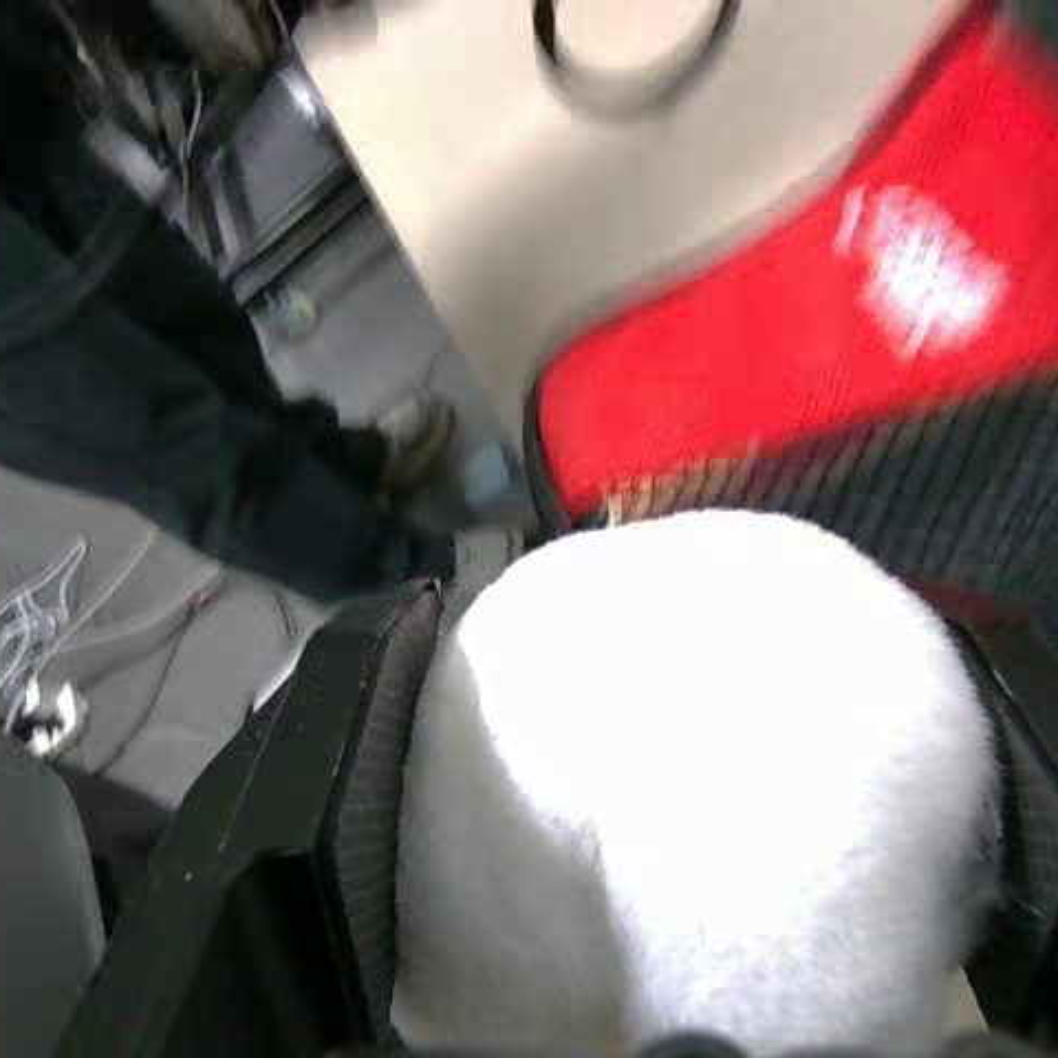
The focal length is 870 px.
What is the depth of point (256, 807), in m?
0.063
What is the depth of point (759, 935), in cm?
6.2
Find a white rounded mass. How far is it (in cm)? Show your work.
Pixel: (704, 772)
Opposite edges: (404, 784), (1001, 784)
Size in pixels = 1001 - 404 = 597 px
Physical size: about 5.0 cm
Depth = focal length * physical size / size in pixels = 870 * 5.0 / 597 = 7.3 cm
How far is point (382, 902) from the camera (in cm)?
7.0
